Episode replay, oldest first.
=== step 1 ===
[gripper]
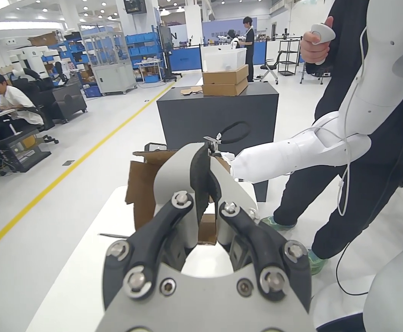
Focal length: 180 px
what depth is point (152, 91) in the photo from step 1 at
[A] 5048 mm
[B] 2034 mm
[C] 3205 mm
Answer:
A
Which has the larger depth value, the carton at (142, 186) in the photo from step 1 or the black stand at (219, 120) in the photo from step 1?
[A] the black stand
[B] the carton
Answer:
A
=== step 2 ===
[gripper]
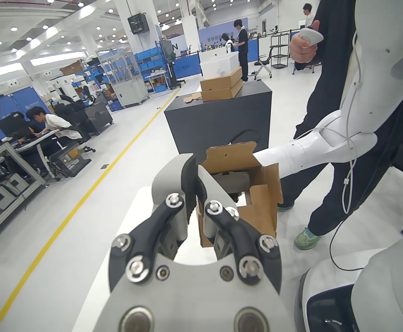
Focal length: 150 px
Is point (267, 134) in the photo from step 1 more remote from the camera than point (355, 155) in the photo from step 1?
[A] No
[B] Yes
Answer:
B
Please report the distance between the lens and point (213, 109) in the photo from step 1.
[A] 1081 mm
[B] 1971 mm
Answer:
A
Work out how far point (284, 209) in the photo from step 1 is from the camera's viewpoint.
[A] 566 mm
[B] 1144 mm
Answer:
B
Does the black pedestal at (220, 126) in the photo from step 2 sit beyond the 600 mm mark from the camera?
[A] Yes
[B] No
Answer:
A
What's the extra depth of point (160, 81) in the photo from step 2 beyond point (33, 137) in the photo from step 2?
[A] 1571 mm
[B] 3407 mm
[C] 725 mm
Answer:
B
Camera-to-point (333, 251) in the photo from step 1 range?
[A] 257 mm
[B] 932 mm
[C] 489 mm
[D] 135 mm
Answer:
B
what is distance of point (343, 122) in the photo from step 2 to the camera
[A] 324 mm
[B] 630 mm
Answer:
A
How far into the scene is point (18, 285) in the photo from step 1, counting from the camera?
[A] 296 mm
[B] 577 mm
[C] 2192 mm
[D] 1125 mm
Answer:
D
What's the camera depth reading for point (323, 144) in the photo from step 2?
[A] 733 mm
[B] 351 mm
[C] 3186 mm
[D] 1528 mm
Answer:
B
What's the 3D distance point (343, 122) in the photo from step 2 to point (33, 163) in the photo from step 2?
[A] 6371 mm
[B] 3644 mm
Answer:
B
